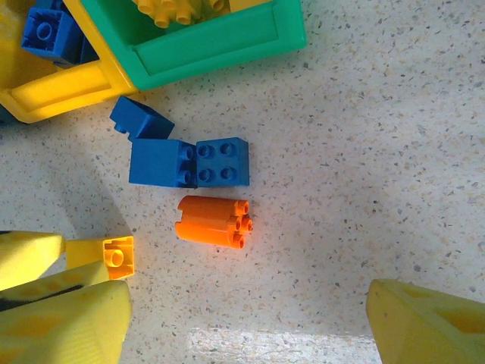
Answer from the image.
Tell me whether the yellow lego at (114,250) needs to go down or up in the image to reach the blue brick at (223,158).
up
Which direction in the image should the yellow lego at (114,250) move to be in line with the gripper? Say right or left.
right
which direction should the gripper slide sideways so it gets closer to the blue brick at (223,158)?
left
